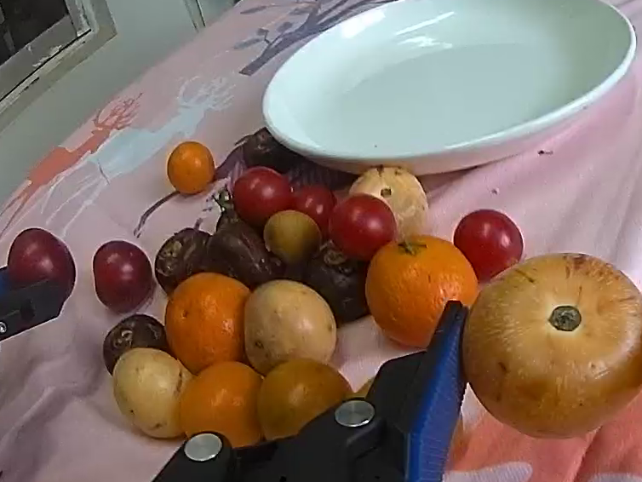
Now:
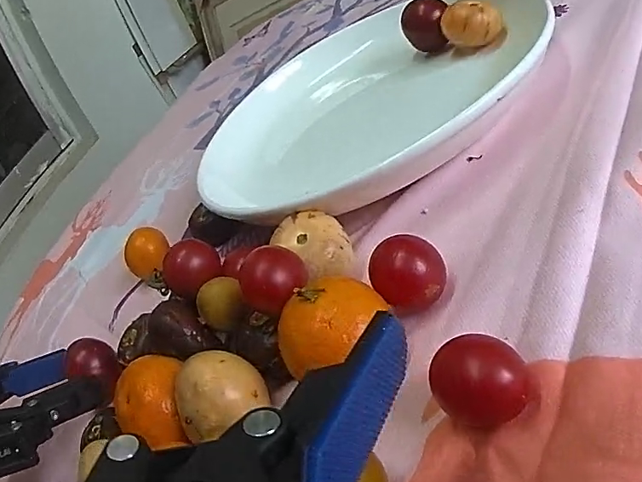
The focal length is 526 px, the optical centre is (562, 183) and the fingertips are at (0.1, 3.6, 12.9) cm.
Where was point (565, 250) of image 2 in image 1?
[631, 253]
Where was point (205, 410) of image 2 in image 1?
[281, 337]
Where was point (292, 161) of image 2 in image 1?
[360, 113]
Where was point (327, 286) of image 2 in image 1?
[425, 242]
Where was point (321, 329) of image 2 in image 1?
[419, 279]
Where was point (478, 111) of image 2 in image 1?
[565, 114]
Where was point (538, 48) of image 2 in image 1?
[623, 68]
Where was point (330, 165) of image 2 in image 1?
[405, 127]
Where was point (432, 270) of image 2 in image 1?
[514, 245]
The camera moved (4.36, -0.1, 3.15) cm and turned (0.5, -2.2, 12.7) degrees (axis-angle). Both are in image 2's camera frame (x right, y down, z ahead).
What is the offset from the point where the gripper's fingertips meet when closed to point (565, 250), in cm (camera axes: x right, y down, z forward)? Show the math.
Same point in image 1: (631, 253)
Lens distortion: small
With the camera's turn undone = (631, 253) rotated by (-0.5, 2.2, -12.7) degrees = (666, 239)
Parallax in x = 666 - 565 = 101 px
Pixels from centre = 666 - 562 = 104 px
Depth = (focal length × move right - pixels from centre × move ahead) / parallax = (526 × 4.36 - 104 × 3.15) / 101 = (2293.36 - 327.6) / 101 = 1965.76 / 101 = 19.5 cm
Right of the camera = (x - centre x) × depth / focal length = (565 - 562) × 19.5 / 526 = 0.1 cm
Down from the camera = (y - centre y) × depth / focal length = (250 - 183) × 19.5 / 526 = 2.5 cm
Offset = (right, down, depth) - fingertips = (0.1, 2.5, 19.5) - (0.1, 3.6, 12.9) = (0.0, -1.1, 6.6) cm
Between the fingers? no
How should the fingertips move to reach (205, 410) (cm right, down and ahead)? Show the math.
Same point in image 1: (281, 337)
Lens distortion: too large to triangulate
Depth ≈ 14.3 cm
Right of the camera ≈ -12.8 cm
Down from the camera ≈ 8.2 cm
Offset = (right, down, depth) - fingertips = (-12.8, 8.2, 14.3) - (0.1, 3.6, 12.9) = (-12.9, 4.6, 1.4) cm
Between the fingers? no
